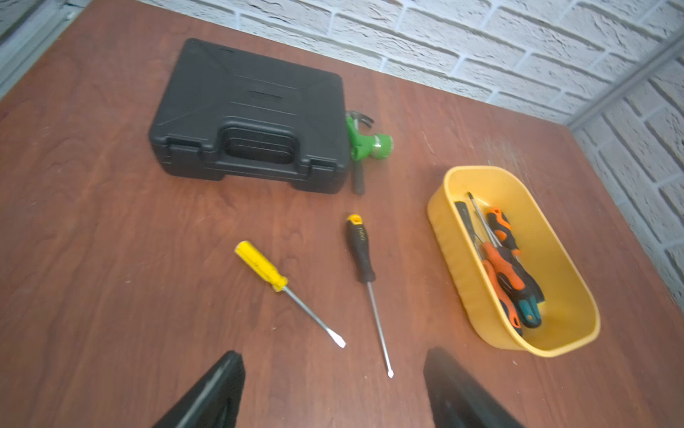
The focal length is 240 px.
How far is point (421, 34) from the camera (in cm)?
52.5
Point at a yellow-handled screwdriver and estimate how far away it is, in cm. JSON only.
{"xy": [260, 267], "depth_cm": 27.5}
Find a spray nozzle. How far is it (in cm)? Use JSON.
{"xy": [364, 143], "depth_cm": 37.1}
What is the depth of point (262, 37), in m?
0.51
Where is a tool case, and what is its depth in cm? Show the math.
Pixel: (251, 111)
Endpoints: (159, 103), (357, 131)
Span in the image = √((357 - 159)² + (131 - 103)²) = 200 px
Actual span ≈ 26.1 cm
Distance from the camera = focal length · actual span / span in the image = 240 · 26.1 / 200 = 31.3 cm
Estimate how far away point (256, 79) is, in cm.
33.8
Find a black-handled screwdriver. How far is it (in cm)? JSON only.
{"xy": [361, 251], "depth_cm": 31.1}
